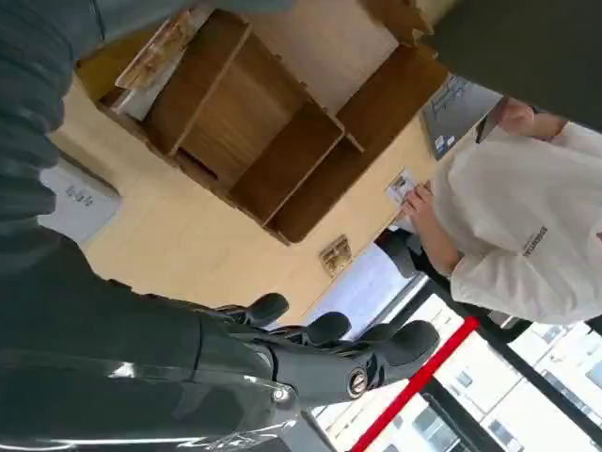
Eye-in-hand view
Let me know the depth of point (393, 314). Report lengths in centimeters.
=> Its depth is about 358.2 centimetres.
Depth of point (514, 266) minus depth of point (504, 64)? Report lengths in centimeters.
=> It's 60.7 centimetres deeper.
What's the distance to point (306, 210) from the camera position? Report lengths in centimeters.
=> 34.3 centimetres or so.
